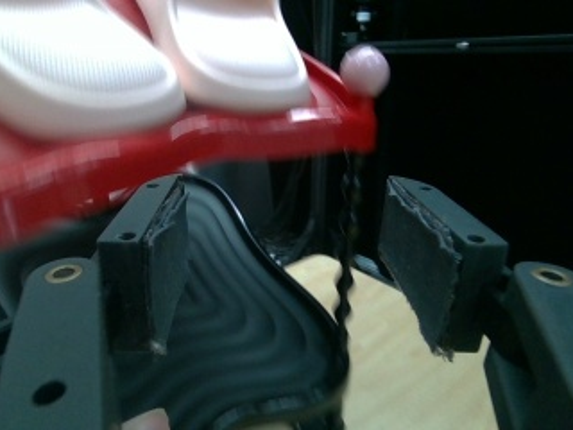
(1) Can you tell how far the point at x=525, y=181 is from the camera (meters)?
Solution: 1.065
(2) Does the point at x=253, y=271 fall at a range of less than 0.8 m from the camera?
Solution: Yep.
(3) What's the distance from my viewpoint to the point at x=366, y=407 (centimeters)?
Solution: 43.0
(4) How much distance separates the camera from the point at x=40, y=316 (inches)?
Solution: 2.4
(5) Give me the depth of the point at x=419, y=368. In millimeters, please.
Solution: 489
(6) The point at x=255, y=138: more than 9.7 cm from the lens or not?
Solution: Yep.
